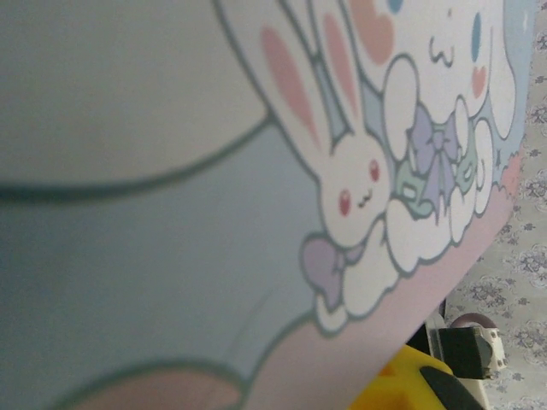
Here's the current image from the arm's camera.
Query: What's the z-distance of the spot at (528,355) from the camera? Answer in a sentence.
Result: The depth of the spot at (528,355) is 19.8 inches.
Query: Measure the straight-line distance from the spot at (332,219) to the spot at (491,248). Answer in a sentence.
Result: The Euclidean distance from the spot at (332,219) to the spot at (491,248) measures 23.4 inches.
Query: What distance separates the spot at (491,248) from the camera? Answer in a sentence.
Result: The estimated depth of the spot at (491,248) from the camera is 21.2 inches.
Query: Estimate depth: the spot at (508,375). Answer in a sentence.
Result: The estimated depth of the spot at (508,375) from the camera is 20.2 inches.
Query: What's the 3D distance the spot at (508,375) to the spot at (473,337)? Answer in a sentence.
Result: The Euclidean distance from the spot at (508,375) to the spot at (473,337) measures 19.0 inches.
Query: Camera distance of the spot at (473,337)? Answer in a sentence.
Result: The camera is separated from the spot at (473,337) by 6.3 inches.
